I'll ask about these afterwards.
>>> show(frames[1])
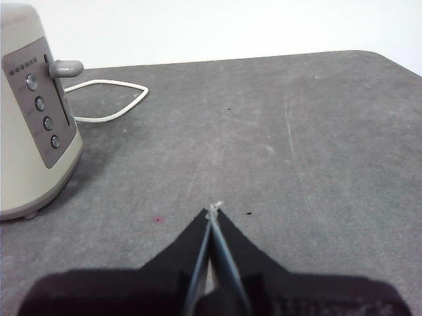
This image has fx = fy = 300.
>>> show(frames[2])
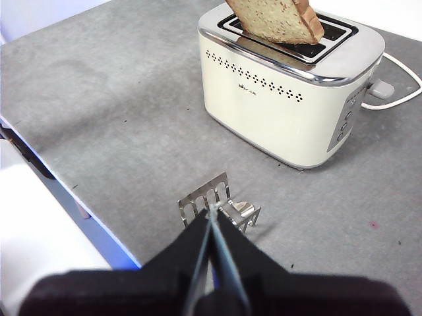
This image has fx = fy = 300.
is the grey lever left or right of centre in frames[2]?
Right.
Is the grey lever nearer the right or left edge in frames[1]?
Left.
